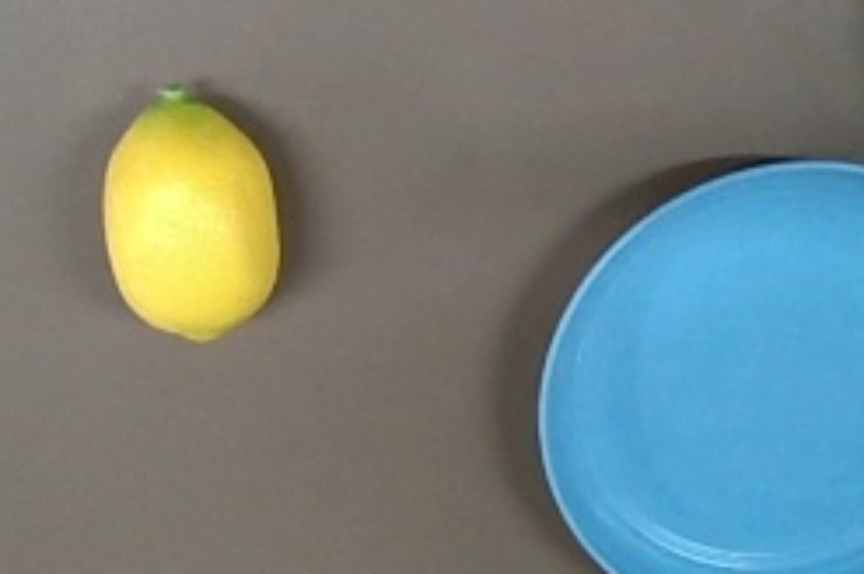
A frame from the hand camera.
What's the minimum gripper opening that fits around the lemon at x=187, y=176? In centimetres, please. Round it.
~6cm.
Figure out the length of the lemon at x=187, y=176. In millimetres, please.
~92mm.
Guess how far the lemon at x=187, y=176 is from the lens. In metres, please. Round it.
~0.47m.
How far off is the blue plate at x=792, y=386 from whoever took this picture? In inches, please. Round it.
~21in.
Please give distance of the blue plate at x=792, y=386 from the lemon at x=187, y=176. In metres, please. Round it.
~0.26m.
